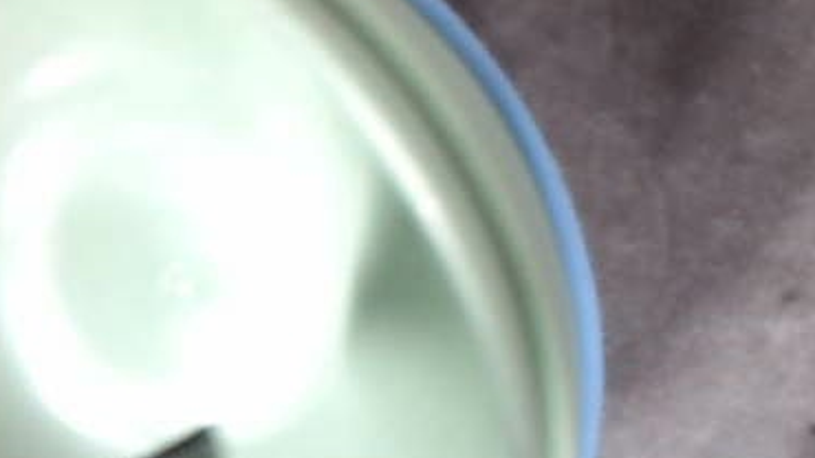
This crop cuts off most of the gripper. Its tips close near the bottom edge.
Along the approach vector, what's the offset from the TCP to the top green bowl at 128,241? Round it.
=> ~4 centimetres.
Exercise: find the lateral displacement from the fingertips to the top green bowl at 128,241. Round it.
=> 7 centimetres left.
